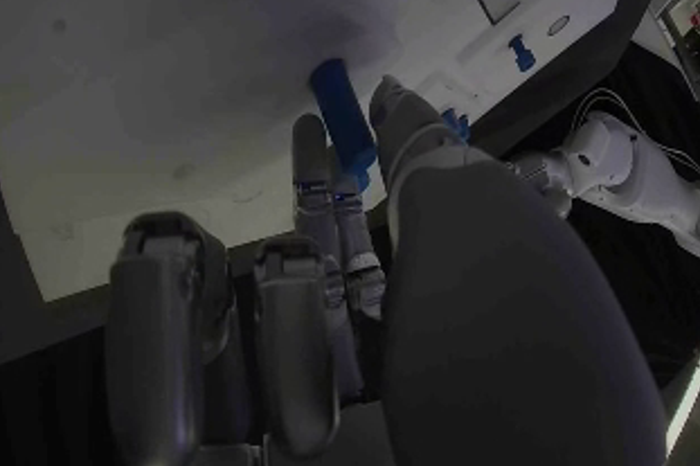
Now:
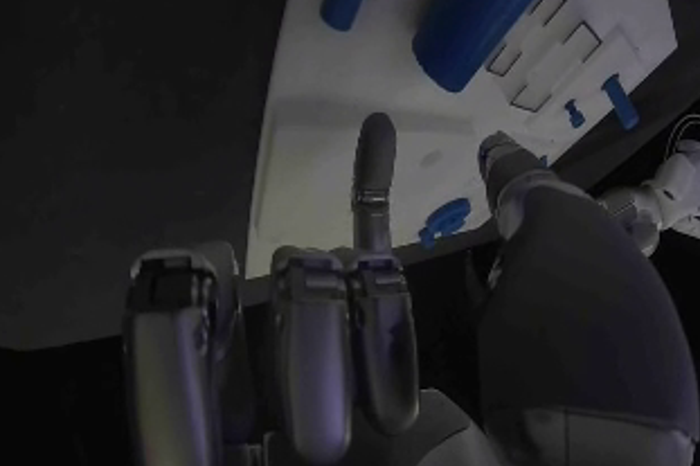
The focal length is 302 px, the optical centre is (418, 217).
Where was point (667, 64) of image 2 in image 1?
[601, 27]
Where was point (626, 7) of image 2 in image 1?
out of view
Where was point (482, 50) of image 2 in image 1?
out of view
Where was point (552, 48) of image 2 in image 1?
out of view
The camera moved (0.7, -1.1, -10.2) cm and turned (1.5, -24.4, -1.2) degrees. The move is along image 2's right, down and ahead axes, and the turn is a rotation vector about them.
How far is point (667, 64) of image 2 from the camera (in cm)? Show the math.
Match in image 1: (601, 27)
Lens distortion: too large to triangulate
Depth ≈ 29.1 cm
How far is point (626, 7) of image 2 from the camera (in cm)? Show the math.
Match in image 1: out of view, so can't triangulate
Depth ≈ 17.8 cm
